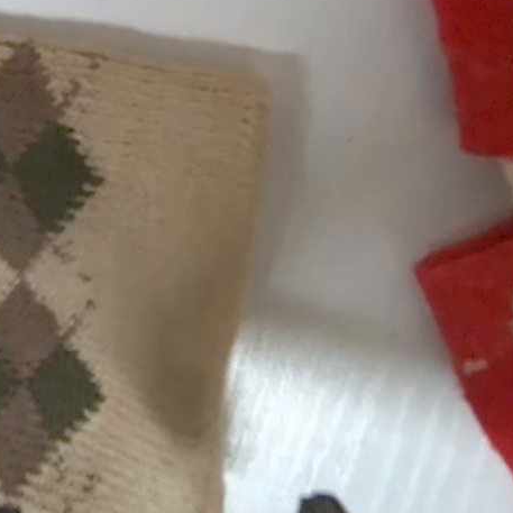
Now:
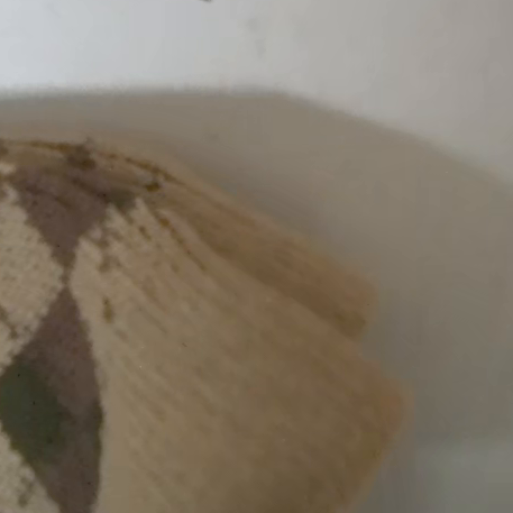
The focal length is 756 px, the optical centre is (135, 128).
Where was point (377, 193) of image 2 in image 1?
[185, 109]
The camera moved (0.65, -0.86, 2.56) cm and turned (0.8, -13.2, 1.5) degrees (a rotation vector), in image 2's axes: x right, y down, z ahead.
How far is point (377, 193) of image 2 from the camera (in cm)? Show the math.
Match in image 1: (185, 109)
Lens distortion: small
Without the rotation = (185, 109) rotated by (-0.8, 13.2, -1.5) degrees = (365, 115)
Shift in y = 115 - 193 = -78 px
Pixels from centre = 115 - 128 = -13 px
Depth = (focal length * move down - pixels from centre * move ahead) / shift = (756 * (-0.86) - (-13) * 2.56) / (-78) = (-650.16 - (-33.28)) / (-78) = -616.88 / (-78) = 7.9 cm
